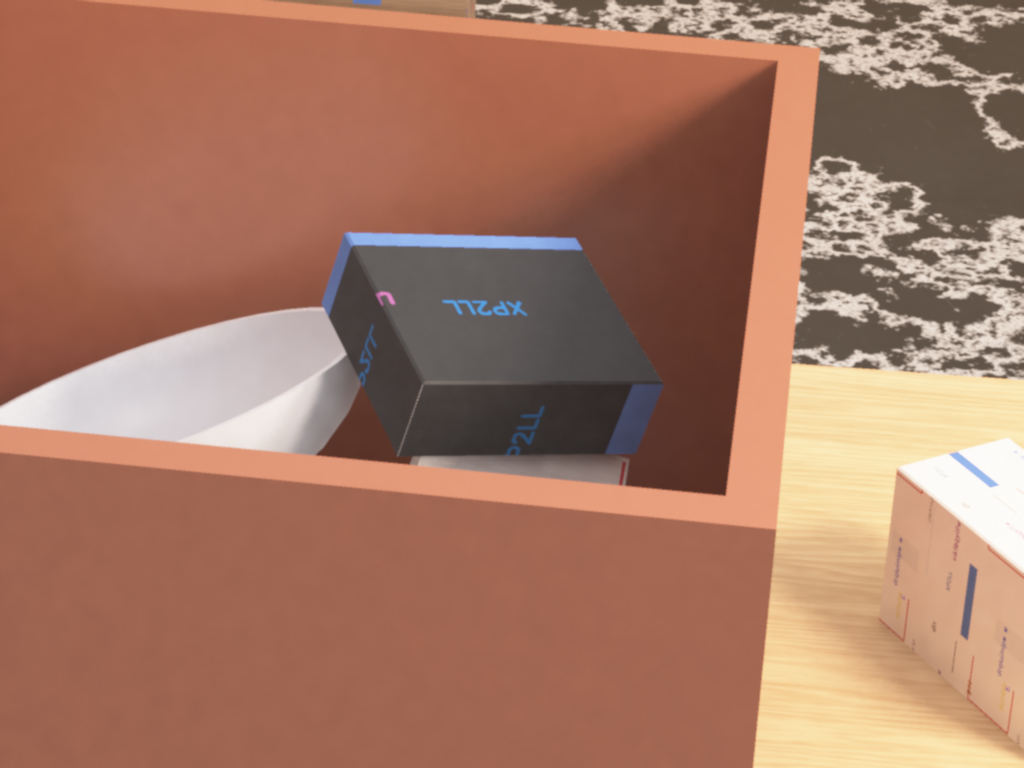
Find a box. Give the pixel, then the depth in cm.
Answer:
[489,345], 93.6 cm

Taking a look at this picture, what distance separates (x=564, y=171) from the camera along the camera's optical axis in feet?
3.404

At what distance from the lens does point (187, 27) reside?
40.50 inches

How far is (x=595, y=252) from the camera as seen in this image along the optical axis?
105.1 centimetres

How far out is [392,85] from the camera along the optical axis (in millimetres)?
1030

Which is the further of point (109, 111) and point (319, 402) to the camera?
point (109, 111)

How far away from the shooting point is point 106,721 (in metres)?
0.814

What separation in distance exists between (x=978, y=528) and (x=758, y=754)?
10.8 centimetres

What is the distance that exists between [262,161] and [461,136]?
7.0 cm

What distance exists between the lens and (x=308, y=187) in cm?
105.2

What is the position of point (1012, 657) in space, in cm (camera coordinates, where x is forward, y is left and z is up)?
(104.9, -17.0, -9.3)

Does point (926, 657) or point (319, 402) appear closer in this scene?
point (319, 402)

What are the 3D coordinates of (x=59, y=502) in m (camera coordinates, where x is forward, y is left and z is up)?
(0.782, 0.114, -0.030)

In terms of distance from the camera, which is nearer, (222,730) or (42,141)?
(222,730)

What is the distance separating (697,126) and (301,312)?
0.146 m

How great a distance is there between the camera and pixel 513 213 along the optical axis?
104.8cm

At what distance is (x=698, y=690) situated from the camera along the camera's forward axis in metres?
0.786

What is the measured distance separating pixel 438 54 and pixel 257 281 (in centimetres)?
11.0
